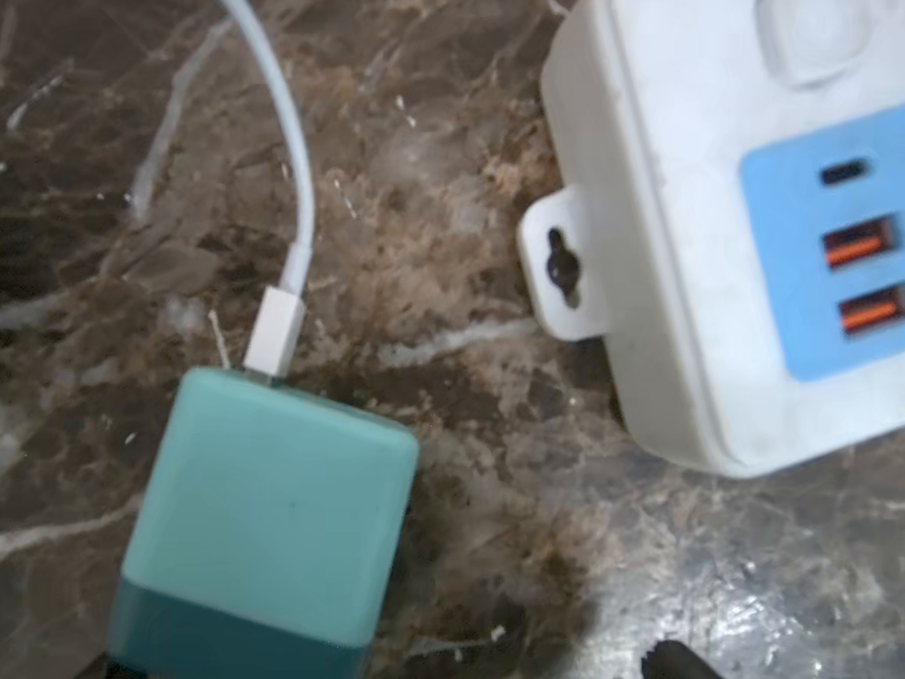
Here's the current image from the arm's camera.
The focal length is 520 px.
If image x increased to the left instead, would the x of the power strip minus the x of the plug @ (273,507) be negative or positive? Negative.
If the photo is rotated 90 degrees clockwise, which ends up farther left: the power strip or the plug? The plug.
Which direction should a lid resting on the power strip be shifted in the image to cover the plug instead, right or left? Left.
